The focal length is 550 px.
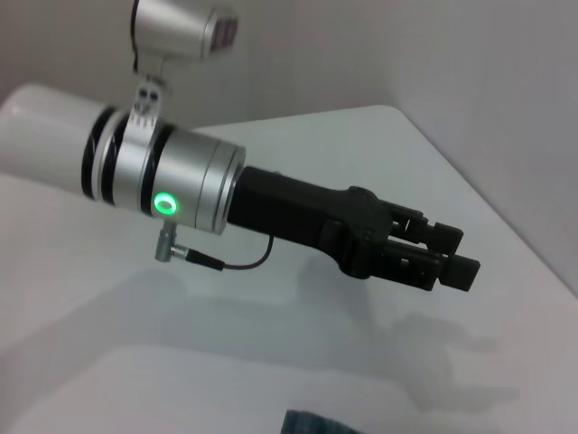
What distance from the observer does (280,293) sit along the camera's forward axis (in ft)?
1.572

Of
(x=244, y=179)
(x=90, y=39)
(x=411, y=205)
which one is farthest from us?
(x=90, y=39)

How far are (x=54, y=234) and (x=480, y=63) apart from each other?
0.449m

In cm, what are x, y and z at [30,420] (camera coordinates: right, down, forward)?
(-18.4, 14.1, 38.4)

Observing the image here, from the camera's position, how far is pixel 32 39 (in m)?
1.043

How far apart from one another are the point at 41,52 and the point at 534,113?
0.933 m

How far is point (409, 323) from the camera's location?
459 mm

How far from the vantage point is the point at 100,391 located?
1.321ft

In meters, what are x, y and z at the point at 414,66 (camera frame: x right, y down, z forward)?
(0.146, -0.185, 0.671)

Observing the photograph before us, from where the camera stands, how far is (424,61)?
25.52 inches

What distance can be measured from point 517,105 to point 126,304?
15.45 inches

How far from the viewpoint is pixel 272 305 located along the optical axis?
0.469 metres

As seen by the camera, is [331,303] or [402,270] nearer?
[402,270]

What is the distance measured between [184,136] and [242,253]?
8.94 inches

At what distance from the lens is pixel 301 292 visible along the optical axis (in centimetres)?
48.1

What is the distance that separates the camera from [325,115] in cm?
71.7

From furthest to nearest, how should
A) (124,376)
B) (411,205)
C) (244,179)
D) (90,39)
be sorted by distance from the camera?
1. (90,39)
2. (411,205)
3. (124,376)
4. (244,179)

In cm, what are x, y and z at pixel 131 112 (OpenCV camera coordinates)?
(-8.7, -5.6, 29.3)

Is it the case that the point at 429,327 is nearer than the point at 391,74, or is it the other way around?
the point at 429,327

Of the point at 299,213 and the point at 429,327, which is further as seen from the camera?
the point at 429,327

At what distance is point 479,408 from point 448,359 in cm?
4.4

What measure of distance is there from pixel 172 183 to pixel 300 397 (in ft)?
0.655

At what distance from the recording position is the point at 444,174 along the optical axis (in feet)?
2.041
